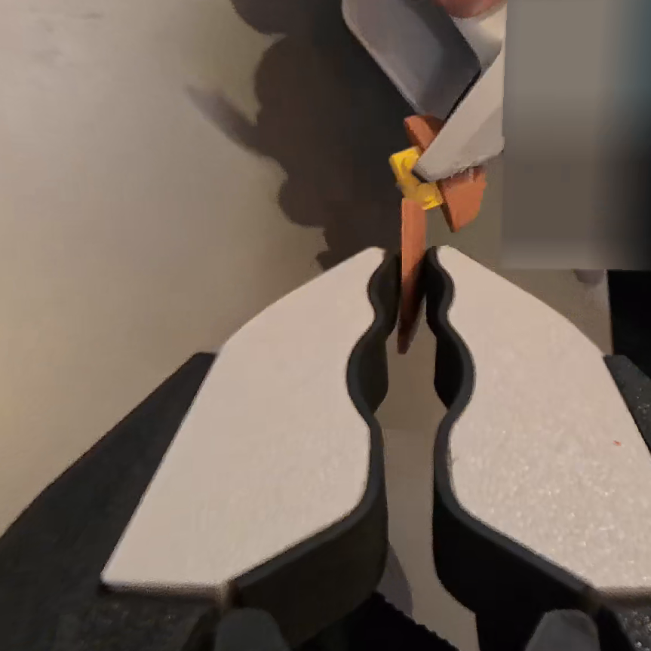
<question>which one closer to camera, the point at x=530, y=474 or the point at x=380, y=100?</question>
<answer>point at x=530, y=474</answer>
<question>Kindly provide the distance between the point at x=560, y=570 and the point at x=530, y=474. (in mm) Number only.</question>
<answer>13</answer>
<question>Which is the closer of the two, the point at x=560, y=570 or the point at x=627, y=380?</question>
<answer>point at x=560, y=570</answer>
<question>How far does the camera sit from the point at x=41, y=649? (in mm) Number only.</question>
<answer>63</answer>
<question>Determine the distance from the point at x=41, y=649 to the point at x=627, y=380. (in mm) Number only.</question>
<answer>77</answer>
